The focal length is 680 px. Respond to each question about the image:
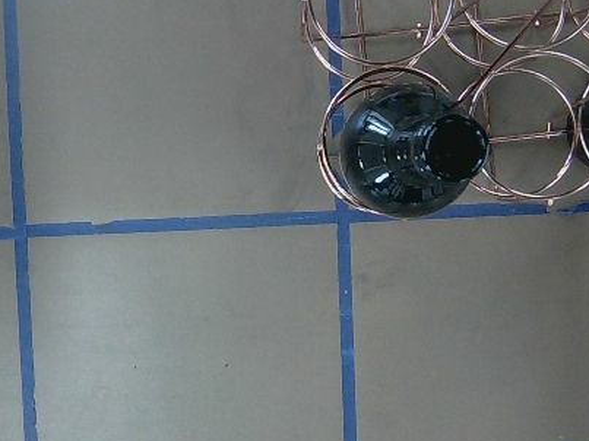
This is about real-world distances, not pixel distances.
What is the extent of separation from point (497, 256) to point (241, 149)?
0.686ft

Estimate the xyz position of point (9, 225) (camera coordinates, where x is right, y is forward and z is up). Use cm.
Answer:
(-21.6, 51.5, -0.4)

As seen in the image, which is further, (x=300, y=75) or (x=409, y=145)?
(x=300, y=75)

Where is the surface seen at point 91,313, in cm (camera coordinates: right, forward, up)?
(-15.5, 51.7, -7.1)

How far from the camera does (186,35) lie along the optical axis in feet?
1.66

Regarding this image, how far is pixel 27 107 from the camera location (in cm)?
51.1

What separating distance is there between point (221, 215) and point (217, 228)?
0.01 metres

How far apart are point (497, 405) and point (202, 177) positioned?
0.28m

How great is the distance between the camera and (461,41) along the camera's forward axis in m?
0.50

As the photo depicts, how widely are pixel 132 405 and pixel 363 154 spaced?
0.975 ft

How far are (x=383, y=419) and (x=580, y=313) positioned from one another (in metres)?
0.17

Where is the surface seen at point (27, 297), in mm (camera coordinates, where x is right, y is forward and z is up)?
(-204, 518, -58)

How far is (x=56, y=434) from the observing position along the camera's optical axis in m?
0.52

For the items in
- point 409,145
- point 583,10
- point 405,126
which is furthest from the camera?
point 583,10

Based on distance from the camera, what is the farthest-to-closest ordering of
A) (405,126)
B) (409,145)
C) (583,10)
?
(583,10) → (405,126) → (409,145)

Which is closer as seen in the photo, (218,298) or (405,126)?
(405,126)

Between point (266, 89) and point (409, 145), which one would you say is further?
point (266, 89)

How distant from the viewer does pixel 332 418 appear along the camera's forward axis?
0.52 m

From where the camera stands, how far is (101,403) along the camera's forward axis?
52.1 centimetres

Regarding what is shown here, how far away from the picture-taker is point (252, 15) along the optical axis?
19.85 inches

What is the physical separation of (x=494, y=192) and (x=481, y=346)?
121 millimetres

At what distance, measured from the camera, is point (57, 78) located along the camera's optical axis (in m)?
0.51

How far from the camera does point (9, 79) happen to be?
51.0cm
